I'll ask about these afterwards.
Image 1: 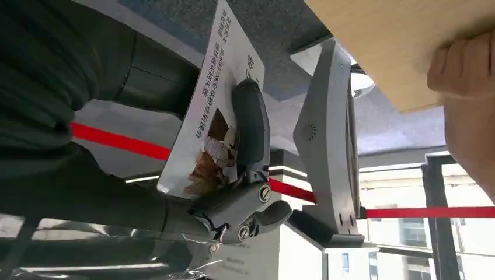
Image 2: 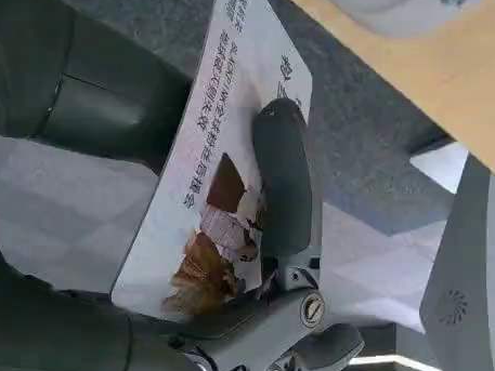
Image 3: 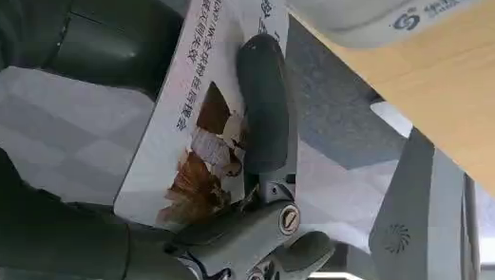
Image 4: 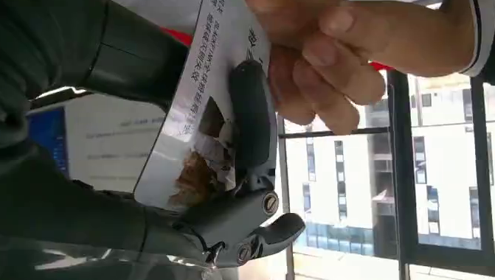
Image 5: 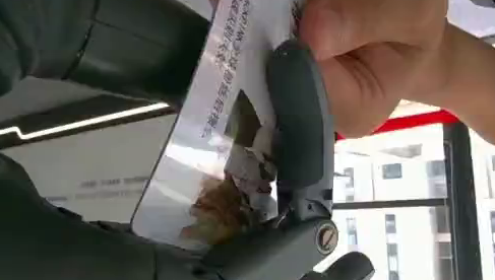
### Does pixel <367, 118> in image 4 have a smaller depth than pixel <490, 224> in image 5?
Nope

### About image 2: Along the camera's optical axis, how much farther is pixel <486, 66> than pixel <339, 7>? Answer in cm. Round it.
4

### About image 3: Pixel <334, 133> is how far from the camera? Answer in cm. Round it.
167

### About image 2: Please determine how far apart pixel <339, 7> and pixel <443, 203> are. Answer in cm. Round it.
163

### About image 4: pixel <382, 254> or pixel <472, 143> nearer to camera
pixel <472, 143>

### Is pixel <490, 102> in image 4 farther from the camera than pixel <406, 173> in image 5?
Nope

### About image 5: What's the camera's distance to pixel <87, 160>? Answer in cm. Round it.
338

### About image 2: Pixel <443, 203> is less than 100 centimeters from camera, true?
Nope

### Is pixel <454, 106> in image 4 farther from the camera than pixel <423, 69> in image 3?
Yep

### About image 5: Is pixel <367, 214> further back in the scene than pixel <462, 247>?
Yep

